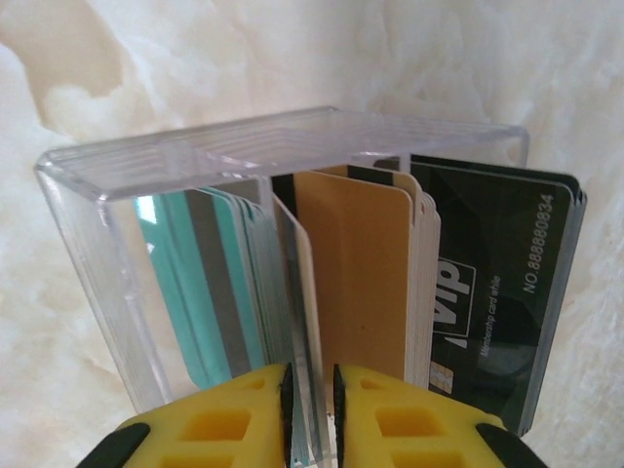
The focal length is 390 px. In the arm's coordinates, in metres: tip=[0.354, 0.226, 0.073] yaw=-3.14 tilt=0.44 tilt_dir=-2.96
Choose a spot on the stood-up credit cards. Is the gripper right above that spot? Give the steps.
Stood-up credit cards: pixel (356, 283)
Going straight down, the gripper lands at: (314, 383)
Gap right in the picture: about 0.014 m
Gap up in the picture: about 0.021 m
Picture right, in the arm's axes = (cos(yaw), sin(yaw)) = (cos(-3.14), sin(-3.14)) = (-1.000, -0.002)
Picture up, in the arm's axes = (-sin(yaw), cos(yaw)) = (0.002, -1.000)
Move = gap right * picture right + gap up * picture up = 0.014 * (-1.000, -0.002) + 0.021 * (0.002, -1.000) = (-0.014, -0.021) m
New position = tip + move = (0.354, 0.226) + (-0.014, -0.021) = (0.340, 0.205) m
Distance to move = sqrt((-0.014)^2 + (-0.021)^2) = 0.025 m
Lined up (within 0.02 m)? 0.025 >= 0.02, so no
